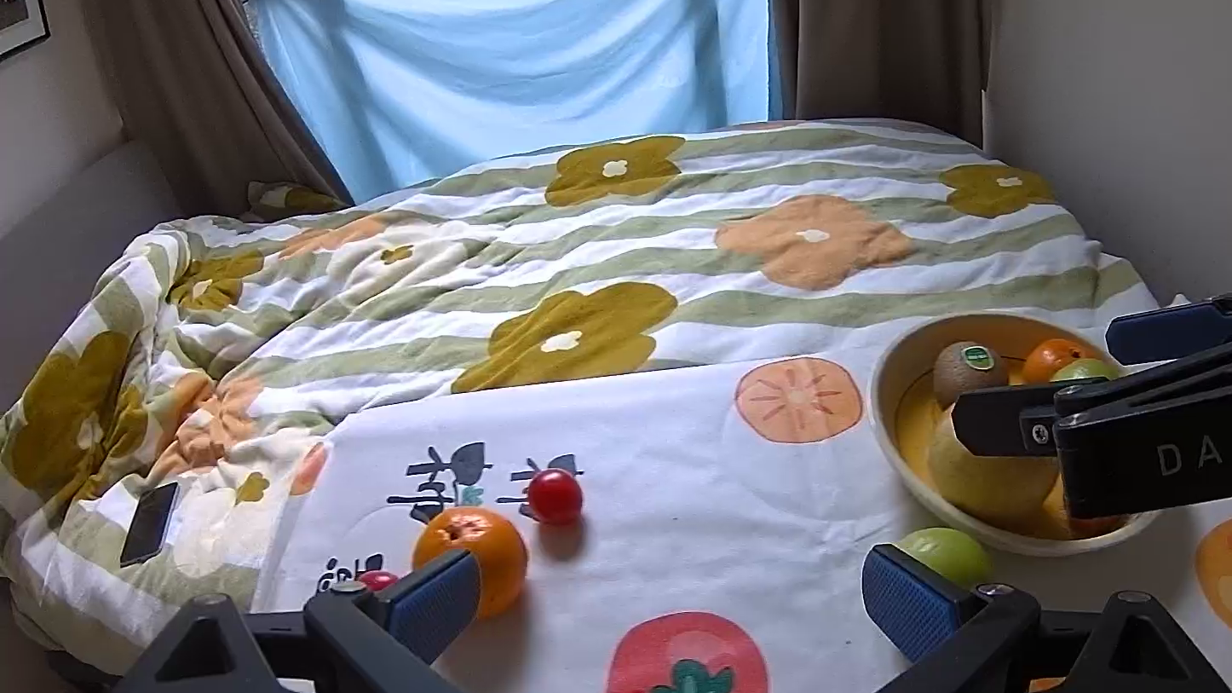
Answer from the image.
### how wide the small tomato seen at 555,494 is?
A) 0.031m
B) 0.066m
A) 0.031m

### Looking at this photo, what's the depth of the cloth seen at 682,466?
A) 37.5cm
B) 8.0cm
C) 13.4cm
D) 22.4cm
A) 37.5cm

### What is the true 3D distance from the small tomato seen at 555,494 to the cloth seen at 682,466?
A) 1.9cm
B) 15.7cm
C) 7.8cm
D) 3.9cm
C) 7.8cm

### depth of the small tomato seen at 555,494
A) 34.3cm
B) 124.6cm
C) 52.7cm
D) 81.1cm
A) 34.3cm

